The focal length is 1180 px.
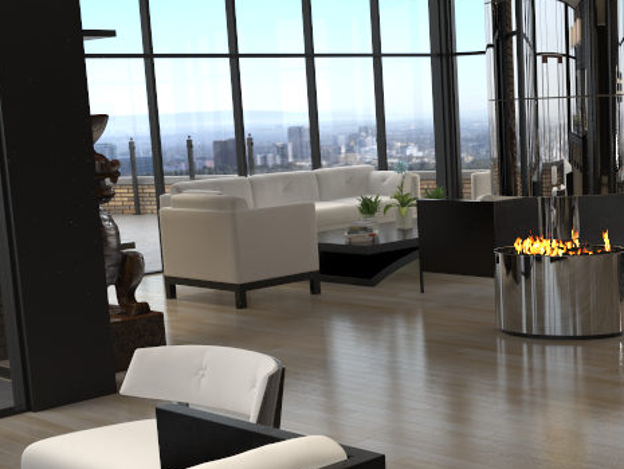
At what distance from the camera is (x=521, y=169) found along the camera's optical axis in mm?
7216

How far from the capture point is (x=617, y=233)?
9.75m

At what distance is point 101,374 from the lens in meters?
6.56

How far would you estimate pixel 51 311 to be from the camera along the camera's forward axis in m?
6.36

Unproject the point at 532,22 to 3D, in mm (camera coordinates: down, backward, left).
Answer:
(-1265, -7053, -1312)

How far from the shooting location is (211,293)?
10.0m

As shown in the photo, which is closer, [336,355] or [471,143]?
[336,355]

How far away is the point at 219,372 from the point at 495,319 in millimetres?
4169

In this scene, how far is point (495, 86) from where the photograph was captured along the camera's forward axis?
732 centimetres

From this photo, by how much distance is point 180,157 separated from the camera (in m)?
11.7

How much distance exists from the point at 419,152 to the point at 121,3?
411cm

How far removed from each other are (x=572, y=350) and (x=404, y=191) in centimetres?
568

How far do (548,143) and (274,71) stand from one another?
5758 millimetres

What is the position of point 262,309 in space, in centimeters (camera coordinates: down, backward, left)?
(57, -908, 37)

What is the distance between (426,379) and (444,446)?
1300 mm

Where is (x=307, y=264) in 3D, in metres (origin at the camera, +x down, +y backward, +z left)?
(0.24, -9.57, 0.03)

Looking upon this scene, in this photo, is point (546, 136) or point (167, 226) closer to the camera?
point (546, 136)

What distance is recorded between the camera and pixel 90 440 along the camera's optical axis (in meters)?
3.97

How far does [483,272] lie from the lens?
8847 millimetres

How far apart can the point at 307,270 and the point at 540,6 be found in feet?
11.0

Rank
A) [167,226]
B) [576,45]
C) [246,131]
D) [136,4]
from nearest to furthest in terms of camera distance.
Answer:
[576,45]
[167,226]
[136,4]
[246,131]

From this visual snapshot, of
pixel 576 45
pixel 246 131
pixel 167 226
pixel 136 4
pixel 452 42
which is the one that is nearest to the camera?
pixel 576 45

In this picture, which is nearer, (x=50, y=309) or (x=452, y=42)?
(x=50, y=309)
